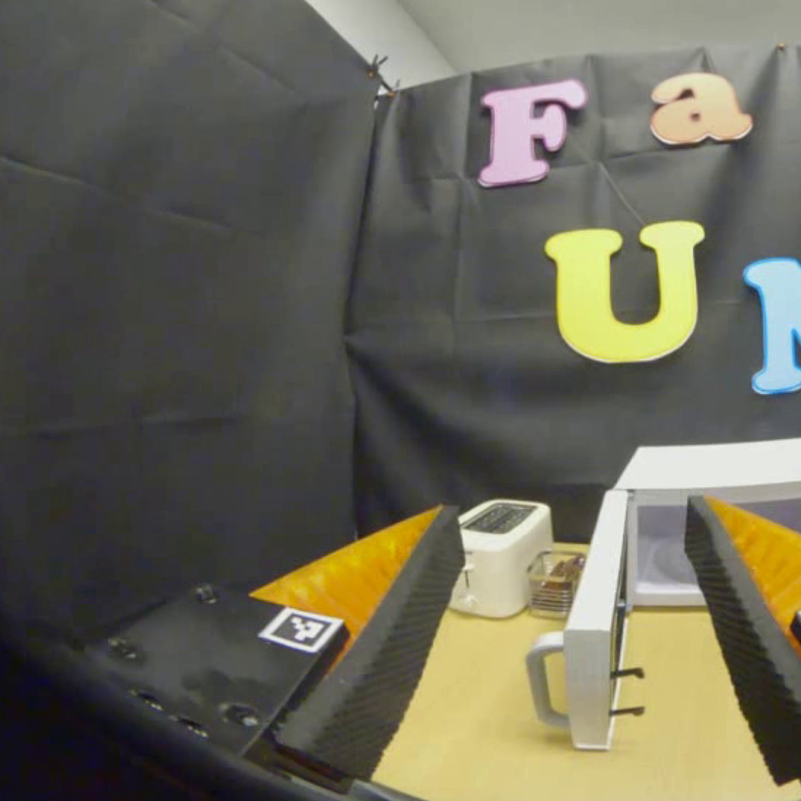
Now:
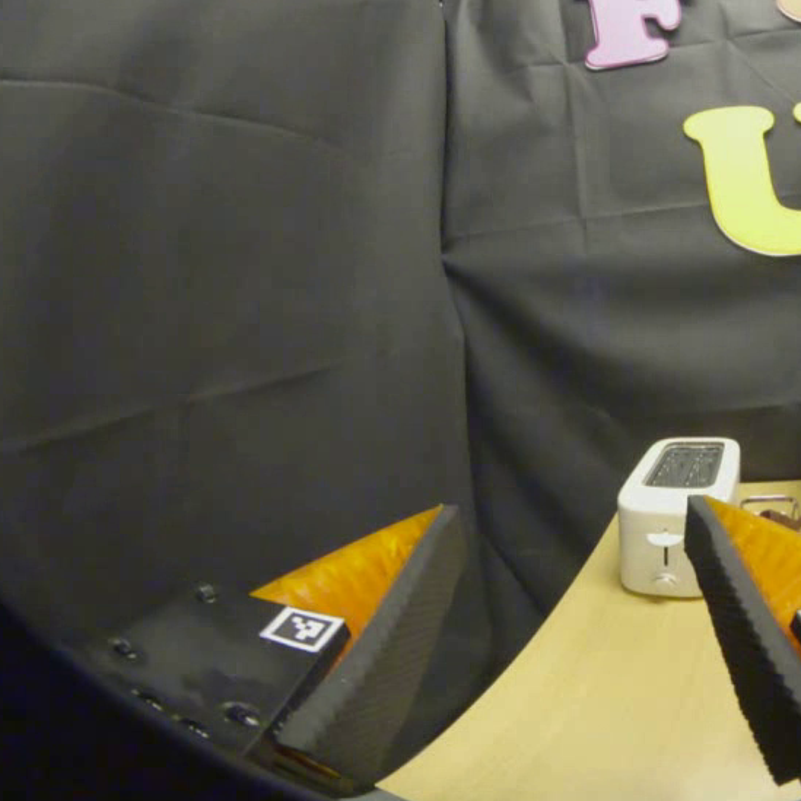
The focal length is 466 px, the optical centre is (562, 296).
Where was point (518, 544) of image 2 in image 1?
hidden
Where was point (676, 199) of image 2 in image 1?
[532, 308]
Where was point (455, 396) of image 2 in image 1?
[346, 453]
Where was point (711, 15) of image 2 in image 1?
[592, 135]
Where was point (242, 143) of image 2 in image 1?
[193, 241]
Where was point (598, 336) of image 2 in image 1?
[459, 415]
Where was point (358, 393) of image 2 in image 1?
[266, 443]
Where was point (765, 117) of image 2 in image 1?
[614, 240]
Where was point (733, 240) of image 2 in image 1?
[572, 347]
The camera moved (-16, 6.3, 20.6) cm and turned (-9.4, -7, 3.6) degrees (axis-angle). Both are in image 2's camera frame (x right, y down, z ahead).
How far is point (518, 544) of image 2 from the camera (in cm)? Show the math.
Match in image 1: hidden, so can't triangulate
Estimated depth ≈ 95.1 cm
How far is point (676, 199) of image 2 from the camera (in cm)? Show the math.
Match in image 1: (532, 308)
Lens distortion: too large to triangulate
Estimated depth ≈ 82.9 cm
